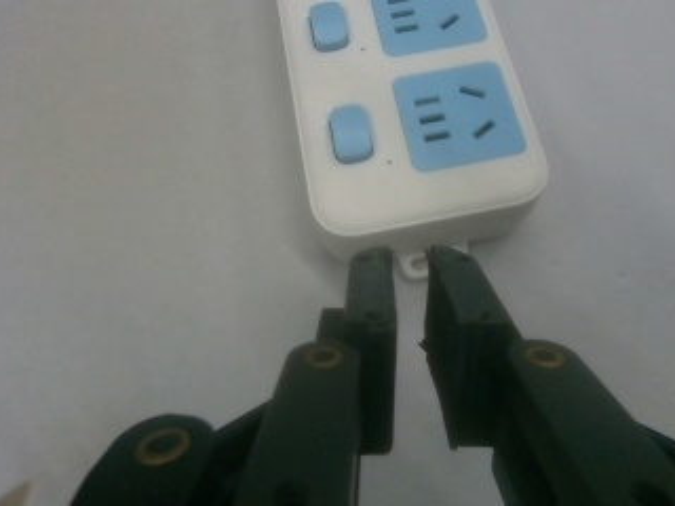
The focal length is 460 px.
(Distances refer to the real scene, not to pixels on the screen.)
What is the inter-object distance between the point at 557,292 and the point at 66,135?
189mm

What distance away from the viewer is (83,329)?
6.20 inches

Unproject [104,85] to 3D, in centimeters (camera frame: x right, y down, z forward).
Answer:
(-9.3, -6.7, 18.9)

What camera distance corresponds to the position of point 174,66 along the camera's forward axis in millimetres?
189

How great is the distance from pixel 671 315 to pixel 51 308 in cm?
20.5

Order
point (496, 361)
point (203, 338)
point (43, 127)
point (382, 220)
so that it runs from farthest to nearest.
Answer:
point (43, 127), point (203, 338), point (382, 220), point (496, 361)

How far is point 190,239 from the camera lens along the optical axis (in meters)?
0.164

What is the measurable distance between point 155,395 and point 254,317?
3.9cm

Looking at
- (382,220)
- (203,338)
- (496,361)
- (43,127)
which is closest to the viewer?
(496,361)

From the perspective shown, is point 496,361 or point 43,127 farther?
point 43,127

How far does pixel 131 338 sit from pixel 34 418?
0.037 m

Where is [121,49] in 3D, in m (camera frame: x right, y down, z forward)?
(-0.089, -0.084, 0.195)

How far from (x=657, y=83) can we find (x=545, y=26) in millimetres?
48

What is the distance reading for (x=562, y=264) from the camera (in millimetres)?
148

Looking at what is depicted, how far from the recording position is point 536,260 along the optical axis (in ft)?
0.491

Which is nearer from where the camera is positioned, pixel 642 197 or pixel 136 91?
pixel 642 197

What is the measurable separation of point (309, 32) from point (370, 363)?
0.399ft

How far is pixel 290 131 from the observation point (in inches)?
6.86

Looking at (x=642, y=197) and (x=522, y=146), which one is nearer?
(x=522, y=146)

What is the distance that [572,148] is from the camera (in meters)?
0.161

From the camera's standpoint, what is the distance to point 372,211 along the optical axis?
130 millimetres

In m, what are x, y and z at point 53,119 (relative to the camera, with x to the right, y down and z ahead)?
(-0.110, -0.052, 0.186)

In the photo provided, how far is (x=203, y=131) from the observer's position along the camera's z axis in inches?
7.00
